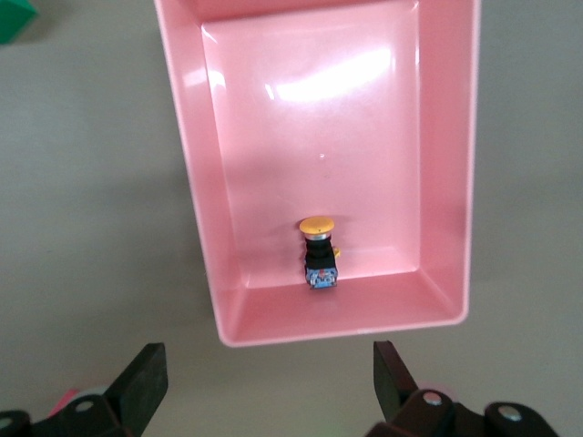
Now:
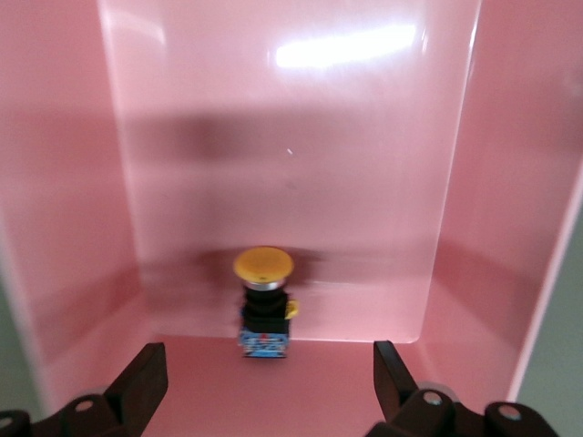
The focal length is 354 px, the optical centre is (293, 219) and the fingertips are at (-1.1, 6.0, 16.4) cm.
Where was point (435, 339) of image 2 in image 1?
[430, 266]
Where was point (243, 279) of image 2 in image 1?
[306, 234]
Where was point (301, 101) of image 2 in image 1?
[325, 124]
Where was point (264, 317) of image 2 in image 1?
[320, 258]
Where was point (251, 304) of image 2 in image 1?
[312, 251]
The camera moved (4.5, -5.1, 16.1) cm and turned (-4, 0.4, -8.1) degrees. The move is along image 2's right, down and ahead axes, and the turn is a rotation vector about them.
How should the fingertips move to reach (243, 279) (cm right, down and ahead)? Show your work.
Same point in image 1: (306, 234)
Lens distortion: small
Corrected for the turn = (306, 234) rotated by (4, -0.4, 8.1) degrees = (303, 211)
Disparity in y = 211 - 279 = -68 px
Pixels from centre = 211 - 219 = -8 px
Depth = (focal length * move down - pixels from centre * move ahead) / disparity = (354 * (-5.1) - (-8) * 16.1) / (-68) = (-1805.4 - (-128.8)) / (-68) = -1676.6 / (-68) = 24.7 cm
Right of the camera = (x - centre x) * depth / focal length = (243 - 293) * 24.7 / 354 = -3.5 cm
Down from the camera = (y - centre y) * depth / focal length = (279 - 219) * 24.7 / 354 = 4.2 cm
From the fingertips = (right, down, depth) - fingertips = (-3.5, 4.2, 24.7) - (-1.1, 6.0, 16.4) = (-2.4, -1.8, 8.3) cm
Between the fingers? no
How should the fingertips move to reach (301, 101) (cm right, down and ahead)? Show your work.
Same point in image 1: (325, 124)
Lens distortion: small
Corrected for the turn = (325, 124) rotated by (4, -0.4, 8.1) degrees = (338, 103)
Disparity in x = 338 - 301 = 37 px
Pixels from centre = 338 - 293 = 45 px
Depth = (focal length * move right - pixels from centre * move ahead) / disparity = (354 * 4.5 - 45 * 16.1) / 37 = (1593 - 724.5) / 37 = 868.5 / 37 = 23.5 cm
Right of the camera = (x - centre x) * depth / focal length = (301 - 293) * 23.5 / 354 = 0.5 cm
Down from the camera = (y - centre y) * depth / focal length = (101 - 219) * 23.5 / 354 = -7.8 cm
From the fingertips = (right, down, depth) - fingertips = (0.5, -7.8, 23.5) - (-1.1, 6.0, 16.4) = (1.6, -13.8, 7.1) cm
Between the fingers? no
